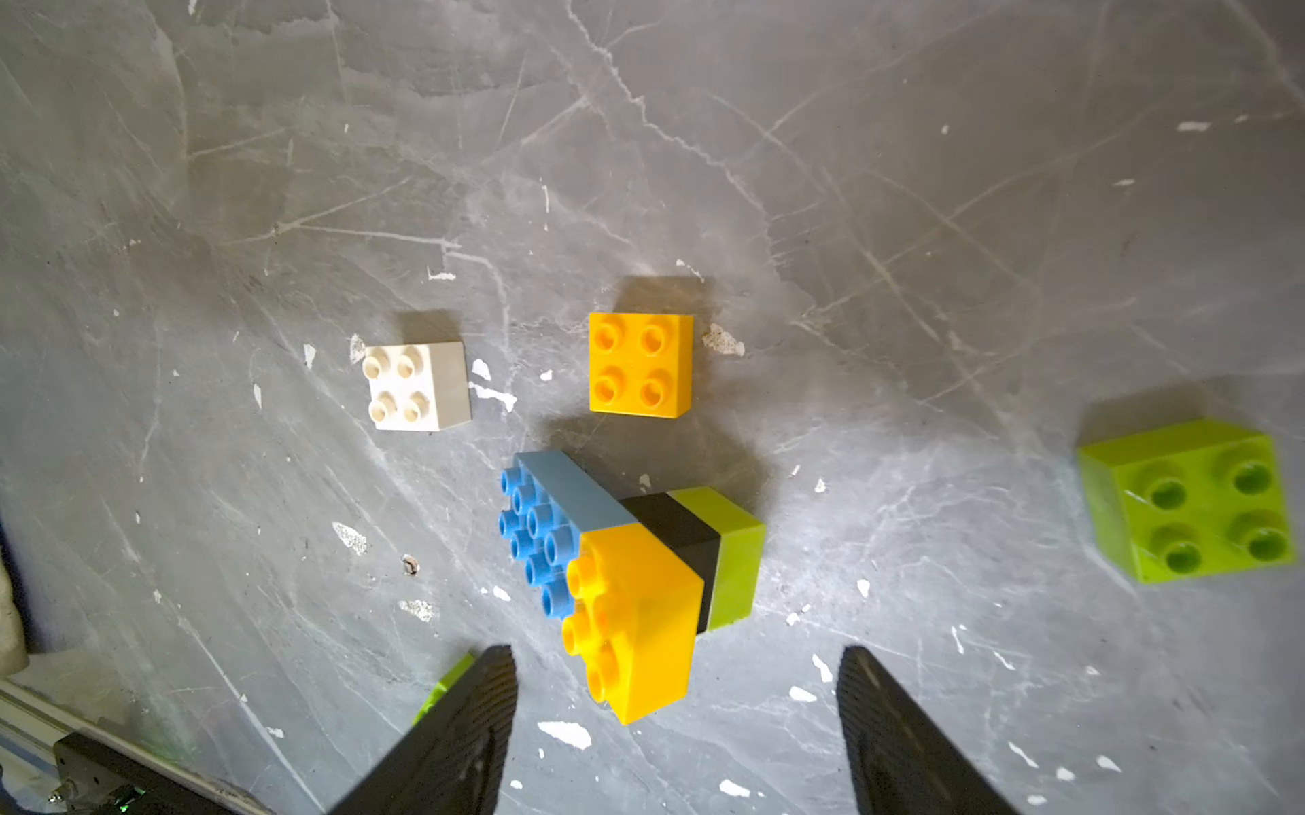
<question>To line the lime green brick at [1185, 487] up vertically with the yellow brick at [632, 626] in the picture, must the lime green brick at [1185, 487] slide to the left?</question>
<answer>Yes</answer>
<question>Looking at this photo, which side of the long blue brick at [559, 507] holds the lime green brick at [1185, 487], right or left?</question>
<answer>Right</answer>
